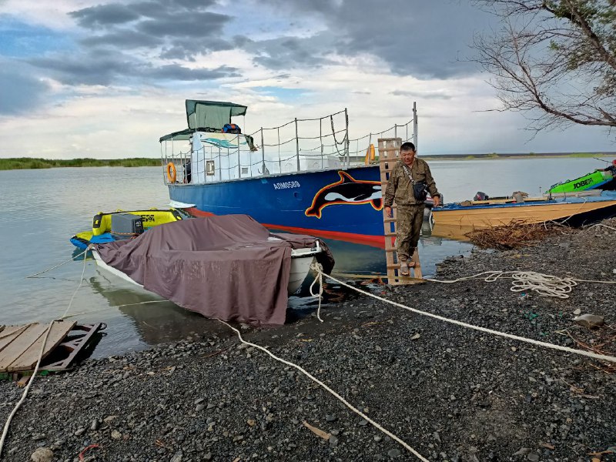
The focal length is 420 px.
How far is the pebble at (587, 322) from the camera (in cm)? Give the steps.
Edge pixels: (574, 318), (604, 323)
Physical size ≈ 37.2 cm
Size in pixels = √((604 − 574)² + (323 − 318)²) = 30 px
Depth = focal length × physical size ÷ size in pixels = 420 × 37.2 ÷ 30 = 520.8 cm
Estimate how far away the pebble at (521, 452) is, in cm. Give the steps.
Edge pixels: (513, 453), (530, 450)
Physical size ≈ 12.9 cm
Size in pixels = √((530 − 513)² + (453 − 450)²) = 17 px
Depth = focal length × physical size ÷ size in pixels = 420 × 12.9 ÷ 17 = 318.7 cm
